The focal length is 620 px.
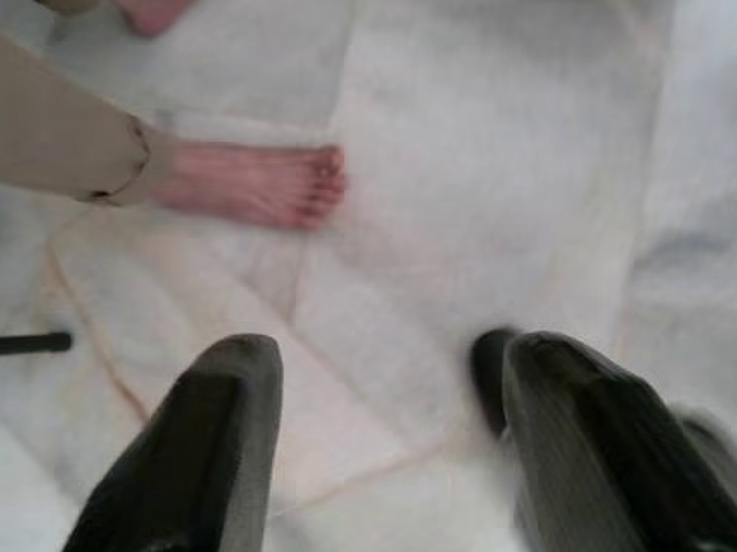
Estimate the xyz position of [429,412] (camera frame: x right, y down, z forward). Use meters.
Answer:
(0.063, 0.141, 0.628)

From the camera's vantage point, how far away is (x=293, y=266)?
676 mm

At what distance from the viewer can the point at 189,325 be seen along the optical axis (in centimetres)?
69.3

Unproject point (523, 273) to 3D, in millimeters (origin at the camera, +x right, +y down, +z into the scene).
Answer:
(156, -1, 630)

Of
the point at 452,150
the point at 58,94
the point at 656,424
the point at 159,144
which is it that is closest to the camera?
the point at 656,424

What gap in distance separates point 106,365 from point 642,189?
0.621 m

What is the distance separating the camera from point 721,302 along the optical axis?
598 millimetres

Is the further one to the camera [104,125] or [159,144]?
[159,144]

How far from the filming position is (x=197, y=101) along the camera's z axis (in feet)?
2.367

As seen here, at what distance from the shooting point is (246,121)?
0.706 m

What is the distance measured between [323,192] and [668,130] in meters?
0.349

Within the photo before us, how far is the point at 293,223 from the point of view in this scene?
0.666m

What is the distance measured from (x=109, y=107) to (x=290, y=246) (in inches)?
9.23

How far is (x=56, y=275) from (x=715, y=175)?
749mm

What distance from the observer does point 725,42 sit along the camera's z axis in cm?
63.2

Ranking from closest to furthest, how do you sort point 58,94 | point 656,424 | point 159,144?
point 656,424 → point 58,94 → point 159,144

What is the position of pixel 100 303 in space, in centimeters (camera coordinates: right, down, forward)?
(-32.3, 3.4, 73.0)

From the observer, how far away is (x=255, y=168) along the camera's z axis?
25.26 inches

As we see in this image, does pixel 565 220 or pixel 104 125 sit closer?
pixel 104 125

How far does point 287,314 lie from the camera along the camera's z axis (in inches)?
26.37

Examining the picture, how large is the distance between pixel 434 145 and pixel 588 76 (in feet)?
0.554

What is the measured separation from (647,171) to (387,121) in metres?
0.268
